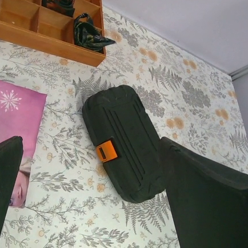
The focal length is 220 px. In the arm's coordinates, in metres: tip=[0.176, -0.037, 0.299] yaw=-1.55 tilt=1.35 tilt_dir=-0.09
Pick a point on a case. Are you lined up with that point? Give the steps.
Case: at (130, 146)
Going straight down, the gripper lands at: (12, 189)
Error right in the image ≈ 0.210 m
Error up in the image ≈ 0.091 m
Image right, in the arm's axes = (cos(yaw), sin(yaw)) = (cos(-1.55), sin(-1.55)) = (0.021, -1.000)
Image up, in the arm's axes = (-sin(yaw), cos(yaw)) = (1.000, 0.021)
Move = error right × image right + error up × image up = 0.210 × (0.021, -1.000) + 0.091 × (1.000, 0.021) = (0.095, -0.208) m
New position = tip + move = (0.176, -0.037) + (0.095, -0.208) = (0.271, -0.245) m
Length of the move = √(0.095² + (-0.208)²) = 0.229 m
Lined up (within 0.02 m)? 0.229 ≥ 0.02, so no
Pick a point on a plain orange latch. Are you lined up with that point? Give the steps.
Plain orange latch: at (105, 151)
Going straight down, the gripper lands at: (12, 189)
Error right in the image ≈ 0.165 m
Error up in the image ≈ 0.079 m
Image right, in the arm's axes = (cos(yaw), sin(yaw)) = (cos(-1.55), sin(-1.55)) = (0.021, -1.000)
Image up, in the arm's axes = (-sin(yaw), cos(yaw)) = (1.000, 0.021)
Move = error right × image right + error up × image up = 0.165 × (0.021, -1.000) + 0.079 × (1.000, 0.021) = (0.082, -0.163) m
New position = tip + move = (0.176, -0.037) + (0.082, -0.163) = (0.258, -0.200) m
Length of the move = √(0.082² + (-0.163)²) = 0.182 m
Lined up (within 0.02 m)? 0.182 ≥ 0.02, so no
